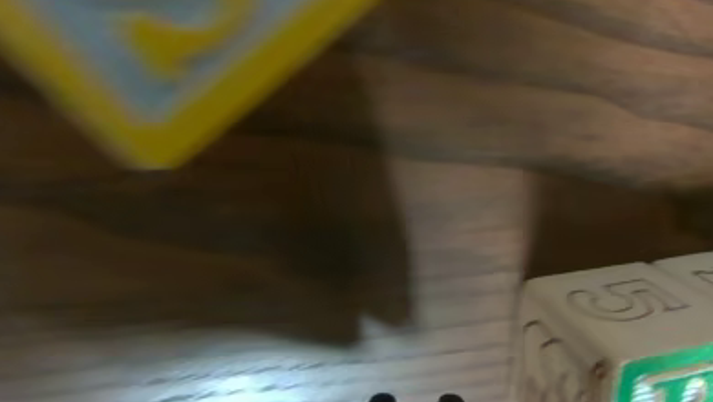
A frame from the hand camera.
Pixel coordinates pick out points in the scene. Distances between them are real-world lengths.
The segment joining pixel (448, 4) and pixel (218, 326) has a length of 0.063 metres.
The segment joining pixel (638, 240) and pixel (503, 21) has a length of 0.054 metres.
The segment joining pixel (10, 399) and pixel (675, 386) has a length of 0.102 metres.
The distance from the camera to pixel (10, 399) is 0.093 metres.
